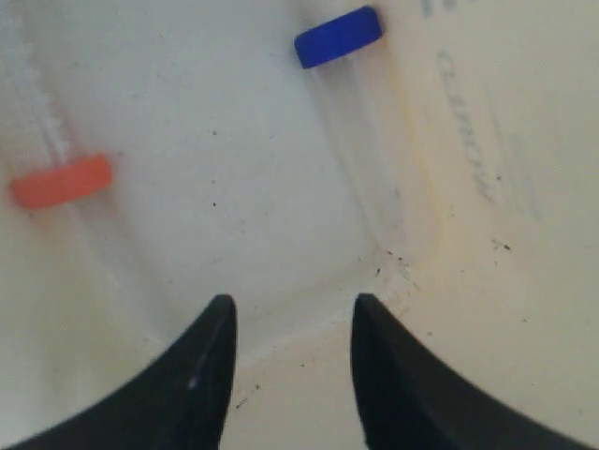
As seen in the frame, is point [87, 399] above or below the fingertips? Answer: below
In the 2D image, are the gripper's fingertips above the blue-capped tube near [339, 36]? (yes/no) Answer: no
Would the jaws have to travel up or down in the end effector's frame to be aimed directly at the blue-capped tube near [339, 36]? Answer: up
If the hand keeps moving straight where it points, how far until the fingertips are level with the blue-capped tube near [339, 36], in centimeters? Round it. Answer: approx. 9 centimeters
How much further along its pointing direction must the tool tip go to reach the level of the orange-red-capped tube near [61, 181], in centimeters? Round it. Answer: approx. 8 centimeters
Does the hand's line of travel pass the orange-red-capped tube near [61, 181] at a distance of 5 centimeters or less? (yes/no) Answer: no
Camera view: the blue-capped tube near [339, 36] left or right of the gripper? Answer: right
